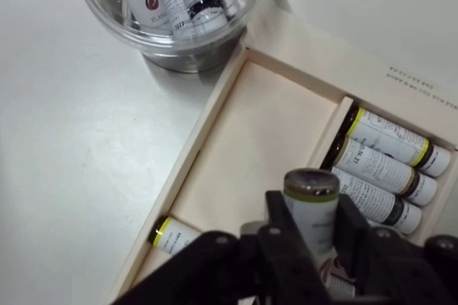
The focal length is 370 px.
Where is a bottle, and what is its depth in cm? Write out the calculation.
Location: (353, 158)
Edge pixels: (330, 149), (433, 196)
Apparent size = sqrt((433 - 330)**2 + (196 - 149)**2) = 113 px
True size ~ 8.2 cm
Distance = focal length * true size / apparent size = 370 * 8.2 / 113 = 26.8 cm
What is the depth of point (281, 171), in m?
0.289
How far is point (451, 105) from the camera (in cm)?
26.6
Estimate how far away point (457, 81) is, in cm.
29.5
